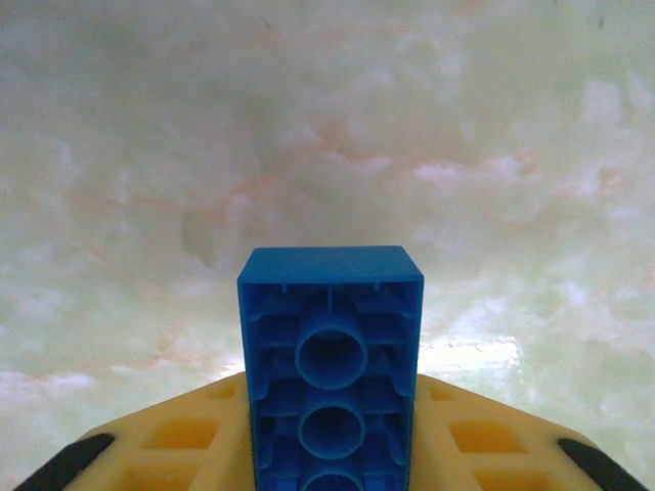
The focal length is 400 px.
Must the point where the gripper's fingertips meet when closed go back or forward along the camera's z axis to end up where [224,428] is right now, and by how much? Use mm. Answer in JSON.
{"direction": "back", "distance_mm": 29}

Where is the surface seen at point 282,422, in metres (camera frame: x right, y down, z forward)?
(-0.009, 0.036, 0.082)

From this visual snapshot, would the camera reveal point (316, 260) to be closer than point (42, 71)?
Yes

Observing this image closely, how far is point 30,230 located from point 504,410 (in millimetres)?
153

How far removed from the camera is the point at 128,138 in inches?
5.20

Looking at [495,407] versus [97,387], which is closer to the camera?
[495,407]

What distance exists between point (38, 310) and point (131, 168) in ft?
0.20

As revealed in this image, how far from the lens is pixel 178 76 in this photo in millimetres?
129

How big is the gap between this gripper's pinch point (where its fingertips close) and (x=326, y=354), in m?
0.01

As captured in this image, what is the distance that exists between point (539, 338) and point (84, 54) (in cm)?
18.4

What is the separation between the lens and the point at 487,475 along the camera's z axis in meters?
0.06

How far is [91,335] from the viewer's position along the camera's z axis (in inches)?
5.67

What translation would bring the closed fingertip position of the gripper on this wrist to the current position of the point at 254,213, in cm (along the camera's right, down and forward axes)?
(-2.6, -4.1, 4.2)

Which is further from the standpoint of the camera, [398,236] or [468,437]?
[398,236]

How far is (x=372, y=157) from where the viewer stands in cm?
13.5

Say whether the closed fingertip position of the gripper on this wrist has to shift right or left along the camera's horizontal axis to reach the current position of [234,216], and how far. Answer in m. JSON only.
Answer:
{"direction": "left", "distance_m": 0.033}

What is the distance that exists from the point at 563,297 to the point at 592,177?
0.04 metres

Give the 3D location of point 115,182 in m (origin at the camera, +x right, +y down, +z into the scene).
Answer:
(-0.072, -0.021, 0.135)

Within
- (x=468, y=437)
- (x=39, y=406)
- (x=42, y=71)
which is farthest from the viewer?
(x=39, y=406)

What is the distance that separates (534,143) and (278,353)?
0.364 ft

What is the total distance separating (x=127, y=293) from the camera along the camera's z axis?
0.464 ft

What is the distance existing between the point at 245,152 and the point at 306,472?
0.315 feet

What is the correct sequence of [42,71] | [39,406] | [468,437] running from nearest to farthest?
1. [468,437]
2. [42,71]
3. [39,406]

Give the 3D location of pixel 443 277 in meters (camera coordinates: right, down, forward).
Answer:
(0.041, 0.012, 0.143)

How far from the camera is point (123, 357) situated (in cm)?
14.6

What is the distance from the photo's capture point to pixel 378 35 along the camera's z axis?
12.8cm

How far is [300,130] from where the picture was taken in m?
0.13
